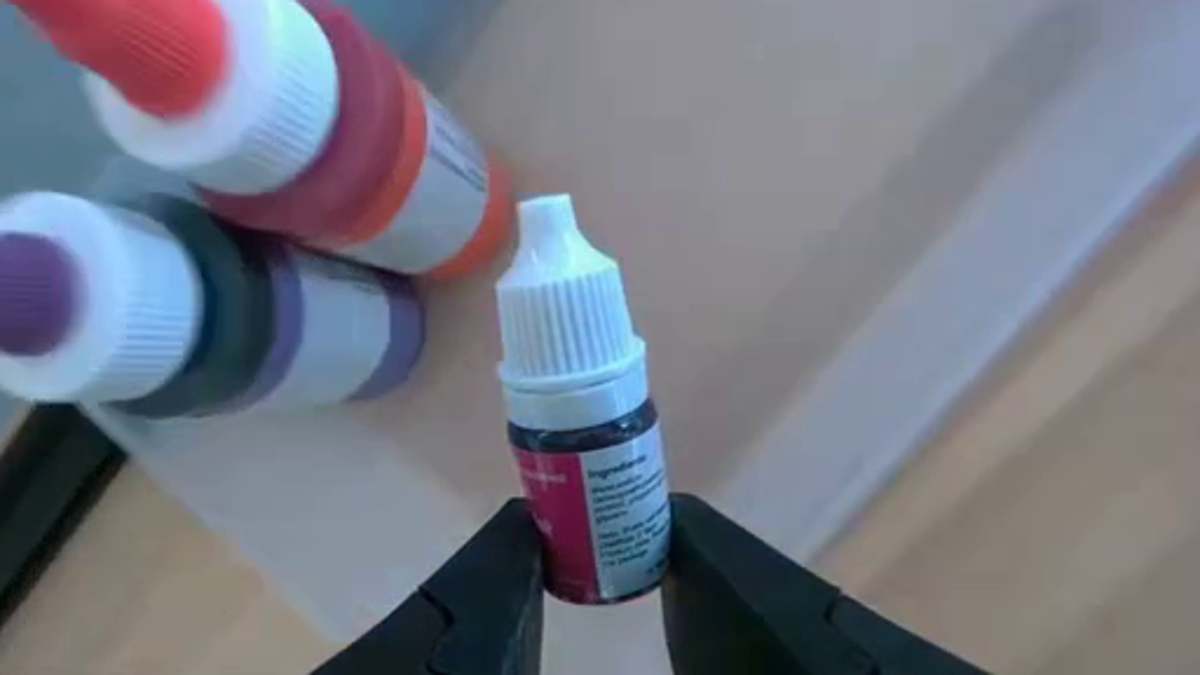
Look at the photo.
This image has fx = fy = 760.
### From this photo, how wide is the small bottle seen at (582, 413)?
1.6 cm

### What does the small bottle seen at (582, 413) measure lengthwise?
4.7 cm

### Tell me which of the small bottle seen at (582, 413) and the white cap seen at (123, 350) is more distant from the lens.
The white cap

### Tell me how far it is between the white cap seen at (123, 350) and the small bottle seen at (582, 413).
6.9 cm

